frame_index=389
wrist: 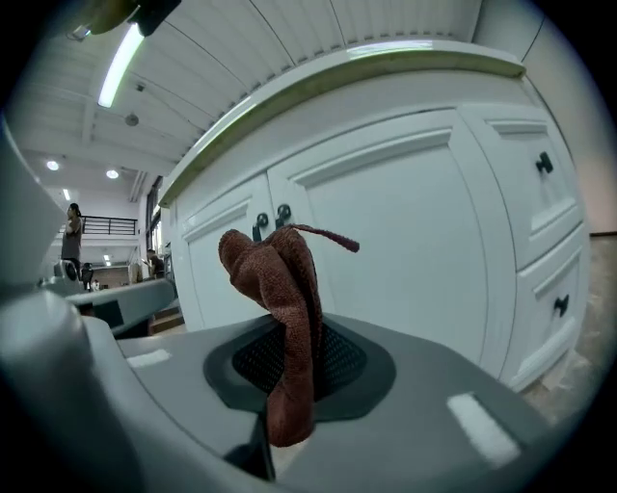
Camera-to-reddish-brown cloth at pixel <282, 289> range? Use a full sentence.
The distance between the camera and the reddish-brown cloth at pixel <282, 289> comes out to 7.9 centimeters.
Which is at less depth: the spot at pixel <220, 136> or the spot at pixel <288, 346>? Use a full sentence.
The nearer to the camera, of the spot at pixel <220, 136> and the spot at pixel <288, 346>, is the spot at pixel <288, 346>.
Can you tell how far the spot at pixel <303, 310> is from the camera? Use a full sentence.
The distance between the lens and the spot at pixel <303, 310> is 7.9 centimeters.
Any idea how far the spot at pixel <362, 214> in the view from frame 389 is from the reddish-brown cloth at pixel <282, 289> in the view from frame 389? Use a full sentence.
The distance separating the spot at pixel <362, 214> in the view from frame 389 and the reddish-brown cloth at pixel <282, 289> in the view from frame 389 is roughly 12.1 centimeters.
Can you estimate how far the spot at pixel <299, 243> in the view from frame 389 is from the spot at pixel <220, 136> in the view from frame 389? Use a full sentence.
The spot at pixel <220, 136> in the view from frame 389 and the spot at pixel <299, 243> in the view from frame 389 are 27.0 centimeters apart.
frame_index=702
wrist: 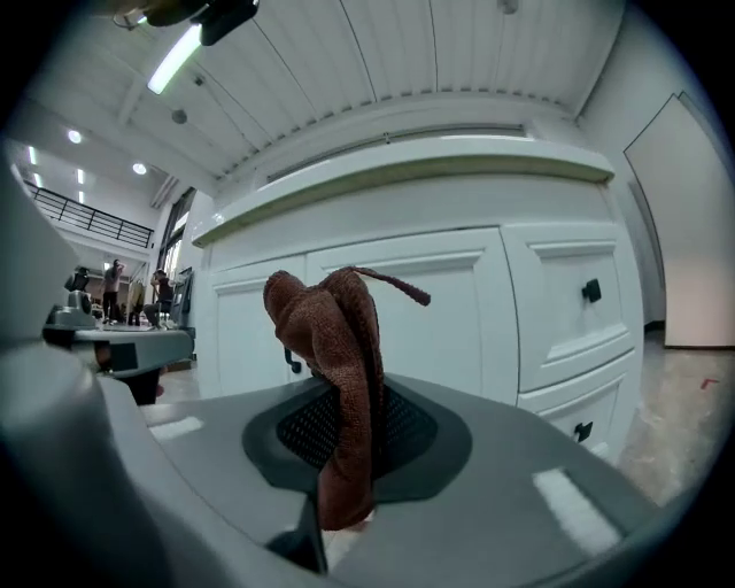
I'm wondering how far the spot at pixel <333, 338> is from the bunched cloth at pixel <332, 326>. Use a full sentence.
Measured point to point, the bunched cloth at pixel <332, 326> and the spot at pixel <333, 338> are 0.5 centimeters apart.
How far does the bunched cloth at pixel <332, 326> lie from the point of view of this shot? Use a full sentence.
The camera sees the bunched cloth at pixel <332, 326> at a depth of 8.0 centimeters.
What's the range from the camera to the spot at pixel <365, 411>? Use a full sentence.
The spot at pixel <365, 411> sits 7.7 centimeters from the camera.
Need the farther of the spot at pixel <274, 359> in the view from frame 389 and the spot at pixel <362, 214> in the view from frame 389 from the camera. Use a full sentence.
Looking at the spot at pixel <274, 359> in the view from frame 389 and the spot at pixel <362, 214> in the view from frame 389, the one further back is the spot at pixel <362, 214> in the view from frame 389.
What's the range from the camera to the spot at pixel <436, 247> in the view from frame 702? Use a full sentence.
As far as I can tell, the spot at pixel <436, 247> in the view from frame 702 is 21.8 centimeters from the camera.
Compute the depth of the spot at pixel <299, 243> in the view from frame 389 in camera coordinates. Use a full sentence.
From where the picture was taken, the spot at pixel <299, 243> in the view from frame 389 is about 8.4 centimeters away.
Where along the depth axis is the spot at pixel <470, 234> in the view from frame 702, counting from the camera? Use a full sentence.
Seen from the camera, the spot at pixel <470, 234> in the view from frame 702 lies at a depth of 20.8 centimeters.
